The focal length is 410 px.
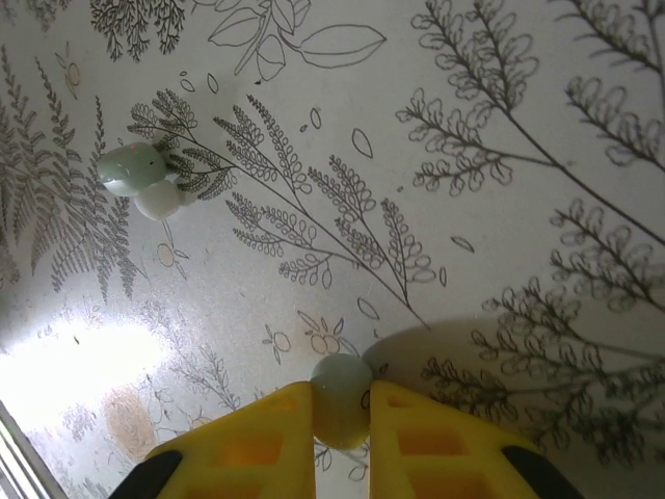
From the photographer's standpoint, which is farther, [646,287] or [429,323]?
[429,323]

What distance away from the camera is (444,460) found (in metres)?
0.061

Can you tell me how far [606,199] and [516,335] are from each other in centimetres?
2.9

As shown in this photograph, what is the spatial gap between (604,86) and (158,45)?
0.365 feet

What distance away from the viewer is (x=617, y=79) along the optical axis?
0.061m

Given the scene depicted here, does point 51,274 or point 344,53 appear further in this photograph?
point 51,274

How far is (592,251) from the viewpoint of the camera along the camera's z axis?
6.7 cm

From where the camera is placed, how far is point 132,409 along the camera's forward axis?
0.170m

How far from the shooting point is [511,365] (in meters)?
0.078

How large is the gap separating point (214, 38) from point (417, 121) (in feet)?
0.197

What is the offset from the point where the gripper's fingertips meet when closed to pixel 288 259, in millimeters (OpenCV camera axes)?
(-13, -33, 11)

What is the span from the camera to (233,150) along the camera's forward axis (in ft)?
0.351

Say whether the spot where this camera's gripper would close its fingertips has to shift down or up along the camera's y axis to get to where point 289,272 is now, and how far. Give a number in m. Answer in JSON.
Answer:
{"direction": "up", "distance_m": 0.030}

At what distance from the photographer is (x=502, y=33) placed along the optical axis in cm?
6.8

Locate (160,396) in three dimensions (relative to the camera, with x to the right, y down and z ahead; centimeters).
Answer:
(-6.7, 5.6, 15.4)

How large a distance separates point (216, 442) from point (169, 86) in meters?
0.096

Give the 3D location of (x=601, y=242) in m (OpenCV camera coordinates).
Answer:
(0.044, -0.001, 0.066)

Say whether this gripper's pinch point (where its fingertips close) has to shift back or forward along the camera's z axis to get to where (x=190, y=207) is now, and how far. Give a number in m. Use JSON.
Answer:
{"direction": "forward", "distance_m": 0.028}

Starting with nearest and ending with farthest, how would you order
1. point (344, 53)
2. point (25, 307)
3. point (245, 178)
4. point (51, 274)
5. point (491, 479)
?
point (491, 479) < point (344, 53) < point (245, 178) < point (51, 274) < point (25, 307)

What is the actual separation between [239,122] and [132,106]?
0.048m

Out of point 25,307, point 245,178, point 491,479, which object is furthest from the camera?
point 25,307

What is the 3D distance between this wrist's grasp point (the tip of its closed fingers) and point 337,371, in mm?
8

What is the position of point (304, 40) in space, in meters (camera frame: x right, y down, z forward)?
(-0.007, -0.046, 0.088)

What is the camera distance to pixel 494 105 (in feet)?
0.231

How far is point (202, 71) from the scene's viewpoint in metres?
0.107

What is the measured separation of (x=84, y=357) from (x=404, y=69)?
0.188m
